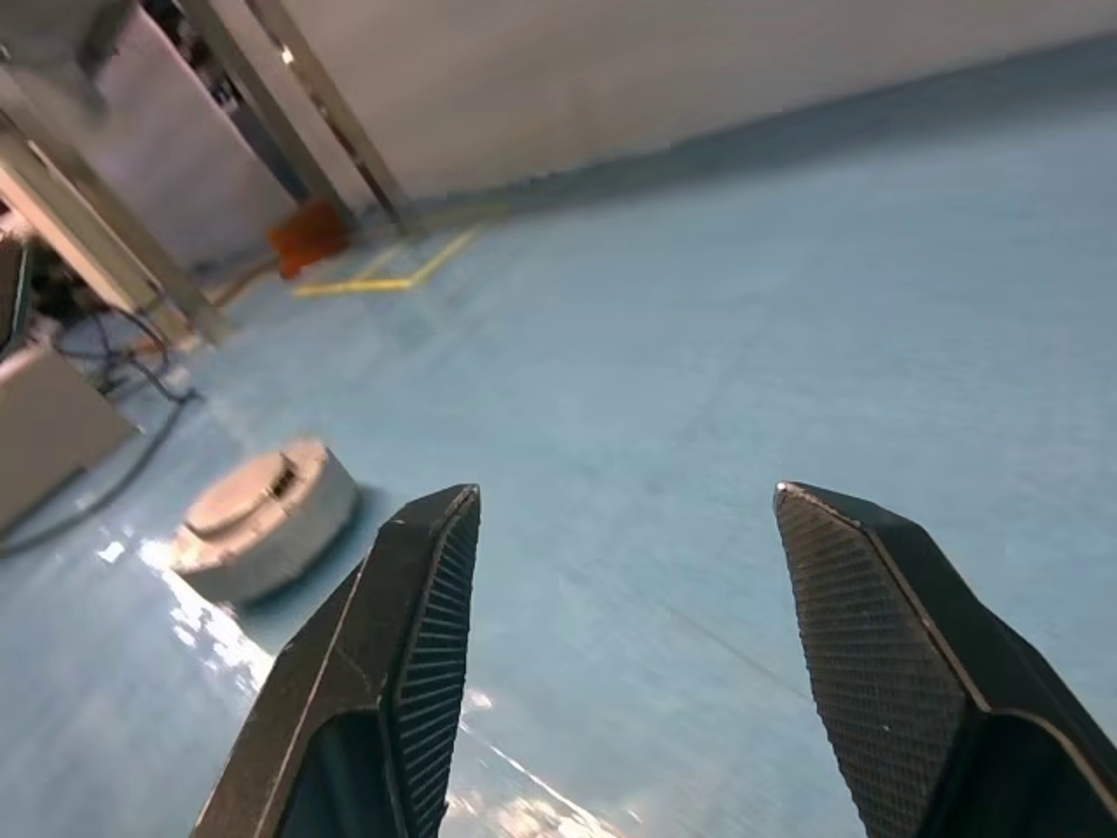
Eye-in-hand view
Tell me how wide the closed motor housing at (262, 519) is.
[A] 0.042 m
[B] 0.088 m
[C] 0.020 m

[B] 0.088 m

